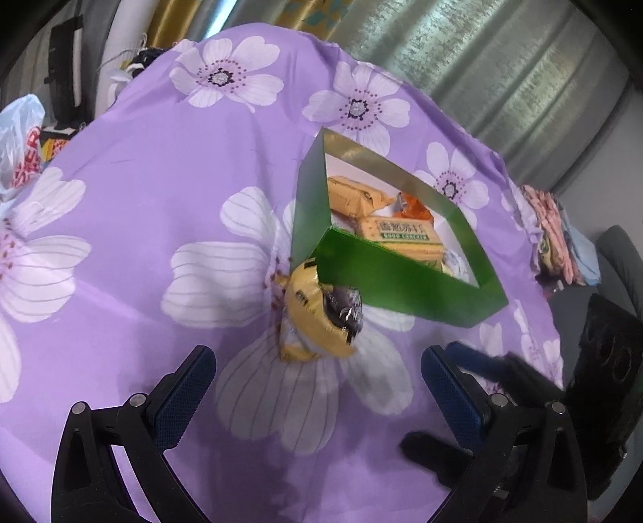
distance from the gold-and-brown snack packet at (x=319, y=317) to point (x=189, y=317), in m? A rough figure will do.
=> They're about 0.08 m apart.
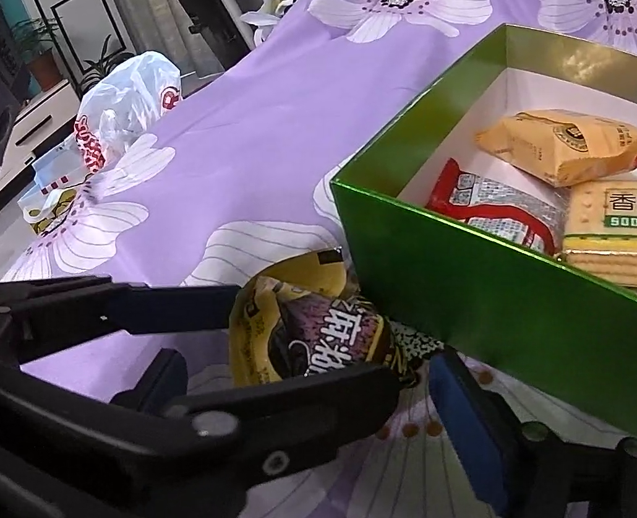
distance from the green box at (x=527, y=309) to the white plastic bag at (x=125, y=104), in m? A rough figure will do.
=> They're about 0.71 m apart.
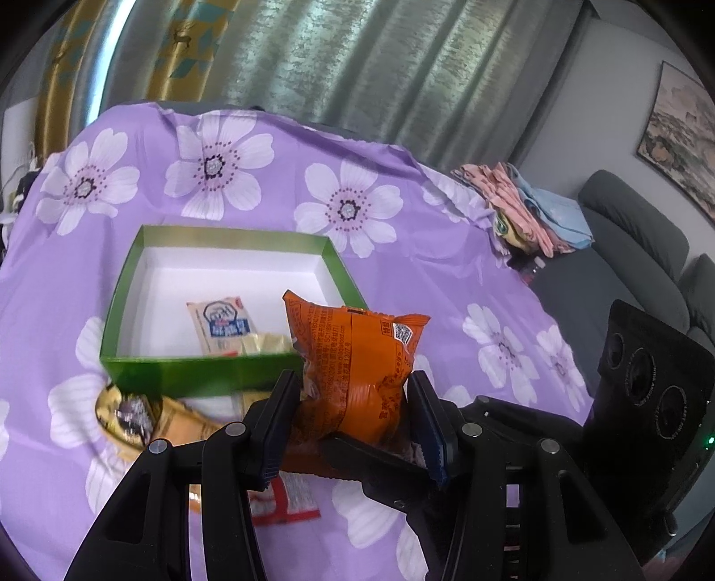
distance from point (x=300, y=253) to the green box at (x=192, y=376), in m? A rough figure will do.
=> They're about 0.25 m apart.
